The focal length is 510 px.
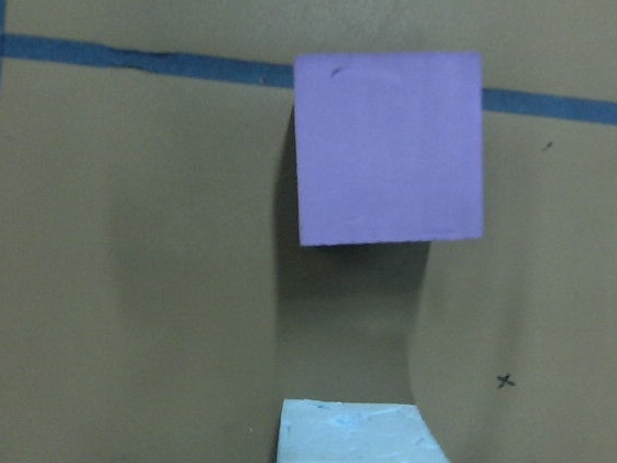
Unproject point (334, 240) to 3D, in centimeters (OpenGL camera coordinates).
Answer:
(0.8, -0.3, -16.4)

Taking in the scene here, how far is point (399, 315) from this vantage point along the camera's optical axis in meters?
0.22

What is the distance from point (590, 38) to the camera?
223 millimetres

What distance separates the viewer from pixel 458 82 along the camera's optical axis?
0.16 metres

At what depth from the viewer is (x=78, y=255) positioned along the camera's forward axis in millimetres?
217

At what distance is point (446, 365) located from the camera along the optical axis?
225 mm

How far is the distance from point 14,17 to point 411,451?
0.23 meters

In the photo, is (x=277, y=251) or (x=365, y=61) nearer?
(x=365, y=61)

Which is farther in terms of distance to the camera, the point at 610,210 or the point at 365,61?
the point at 610,210

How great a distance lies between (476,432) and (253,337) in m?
0.11

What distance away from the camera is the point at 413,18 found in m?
0.22

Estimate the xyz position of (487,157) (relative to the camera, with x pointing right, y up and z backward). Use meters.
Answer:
(0.079, 0.033, -0.223)

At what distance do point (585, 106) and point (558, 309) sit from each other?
92 mm

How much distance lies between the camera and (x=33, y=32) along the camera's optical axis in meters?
0.21

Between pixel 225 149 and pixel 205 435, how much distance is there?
12.4 cm

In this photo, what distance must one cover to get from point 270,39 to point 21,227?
0.428 ft

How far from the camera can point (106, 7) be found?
0.21m

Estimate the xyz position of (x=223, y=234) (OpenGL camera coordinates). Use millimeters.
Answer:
(-36, -1, -219)

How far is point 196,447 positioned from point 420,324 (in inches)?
4.37

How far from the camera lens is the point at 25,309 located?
0.22m
